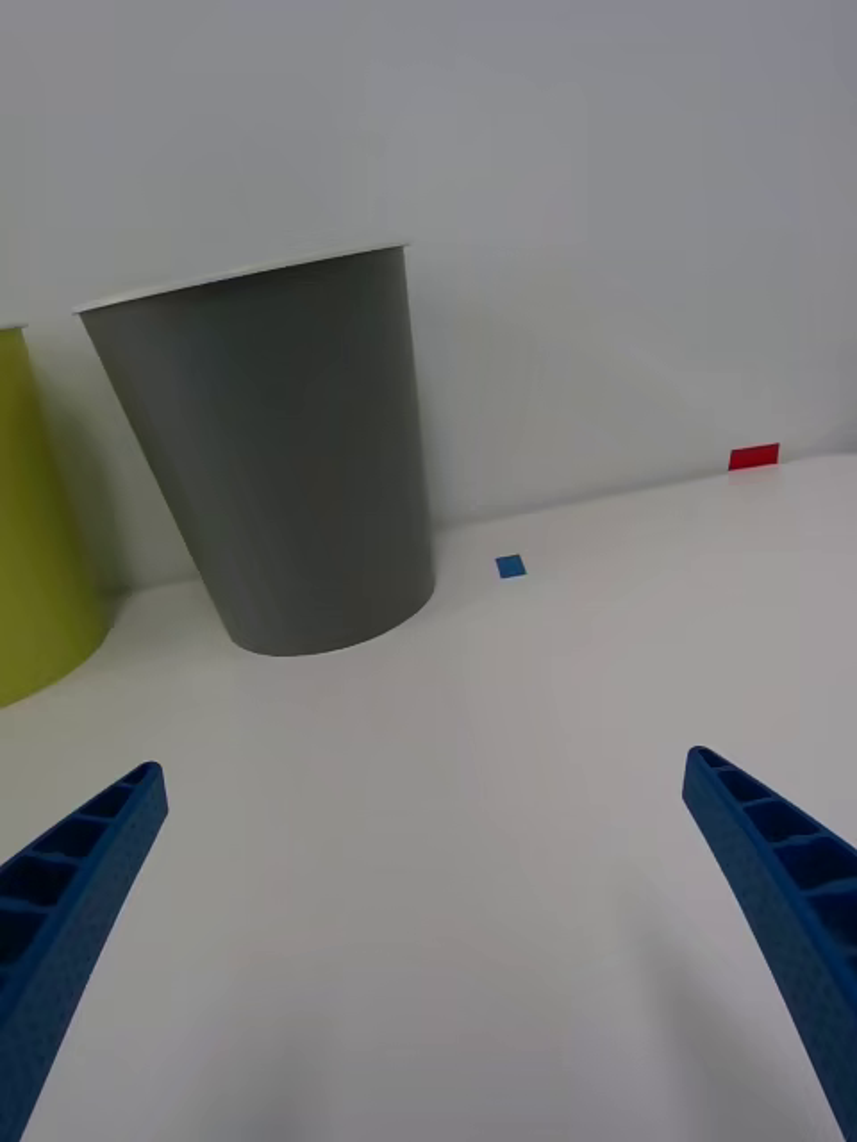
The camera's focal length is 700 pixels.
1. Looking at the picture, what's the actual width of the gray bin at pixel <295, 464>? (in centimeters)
16.7 centimeters.
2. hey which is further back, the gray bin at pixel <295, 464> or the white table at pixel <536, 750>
The gray bin.
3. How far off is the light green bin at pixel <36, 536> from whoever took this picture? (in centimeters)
46.1 centimeters.
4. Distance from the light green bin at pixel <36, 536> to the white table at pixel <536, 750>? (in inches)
13.9 inches.
